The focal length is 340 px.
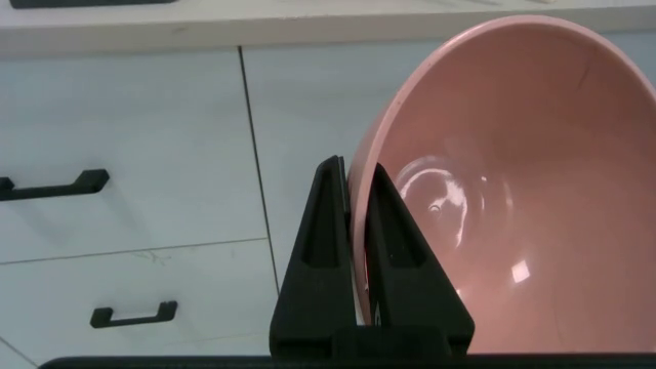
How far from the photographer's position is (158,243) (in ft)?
1.228

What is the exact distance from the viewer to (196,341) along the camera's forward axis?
1.687 ft

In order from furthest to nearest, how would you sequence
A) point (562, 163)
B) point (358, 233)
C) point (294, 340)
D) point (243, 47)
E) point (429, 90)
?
1. point (243, 47)
2. point (562, 163)
3. point (429, 90)
4. point (358, 233)
5. point (294, 340)

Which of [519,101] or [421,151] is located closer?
[519,101]

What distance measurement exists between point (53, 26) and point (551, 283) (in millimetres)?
333

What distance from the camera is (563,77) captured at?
0.125 meters

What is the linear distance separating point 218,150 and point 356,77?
5.43 inches

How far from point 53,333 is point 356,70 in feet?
1.745

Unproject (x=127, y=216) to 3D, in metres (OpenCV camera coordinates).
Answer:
(-0.204, 0.027, 0.347)

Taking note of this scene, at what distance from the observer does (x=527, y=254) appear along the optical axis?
0.167m

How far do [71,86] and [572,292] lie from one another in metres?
0.349

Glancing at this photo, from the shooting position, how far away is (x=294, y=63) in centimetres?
26.3

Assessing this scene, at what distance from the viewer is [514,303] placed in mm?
162

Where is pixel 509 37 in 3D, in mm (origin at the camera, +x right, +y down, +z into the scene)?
(60, -50, 109)

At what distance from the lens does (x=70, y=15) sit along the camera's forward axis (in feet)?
0.795

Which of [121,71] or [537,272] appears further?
[121,71]

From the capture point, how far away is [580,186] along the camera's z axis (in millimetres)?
155
